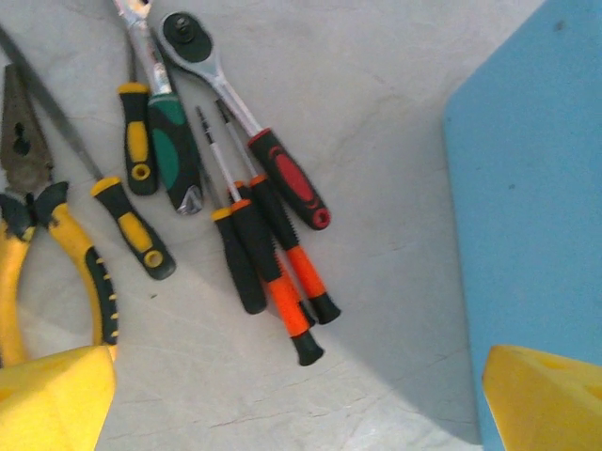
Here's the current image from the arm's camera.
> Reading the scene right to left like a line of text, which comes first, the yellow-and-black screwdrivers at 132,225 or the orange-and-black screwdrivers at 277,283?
The orange-and-black screwdrivers.
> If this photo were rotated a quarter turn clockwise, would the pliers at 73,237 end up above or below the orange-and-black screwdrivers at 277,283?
Above.
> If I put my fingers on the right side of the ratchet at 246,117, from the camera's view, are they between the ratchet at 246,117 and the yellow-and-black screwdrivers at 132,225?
No.
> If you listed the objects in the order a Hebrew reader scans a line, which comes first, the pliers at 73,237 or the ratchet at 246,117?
The ratchet.
